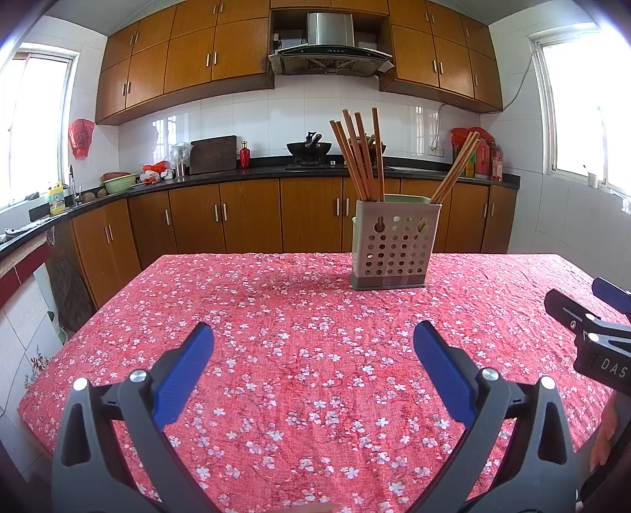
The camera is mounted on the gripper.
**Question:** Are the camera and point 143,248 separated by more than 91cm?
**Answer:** yes

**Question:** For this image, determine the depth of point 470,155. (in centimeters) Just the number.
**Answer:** 27.7

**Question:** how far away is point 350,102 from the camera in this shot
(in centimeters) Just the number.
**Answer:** 172.3

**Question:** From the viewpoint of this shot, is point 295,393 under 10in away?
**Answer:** yes

